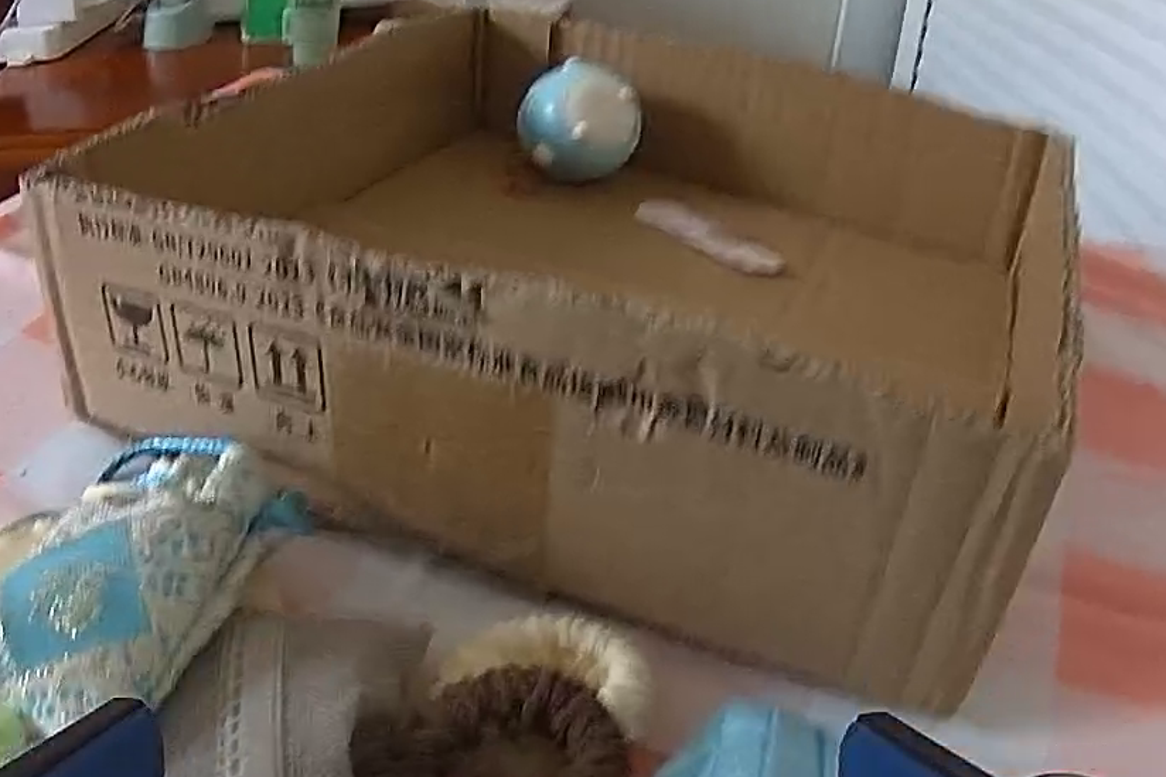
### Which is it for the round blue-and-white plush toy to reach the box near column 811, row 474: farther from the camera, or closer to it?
closer

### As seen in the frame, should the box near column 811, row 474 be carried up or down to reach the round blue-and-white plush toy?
up

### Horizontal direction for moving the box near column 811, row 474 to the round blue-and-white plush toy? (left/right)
left

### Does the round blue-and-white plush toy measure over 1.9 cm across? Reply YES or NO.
YES

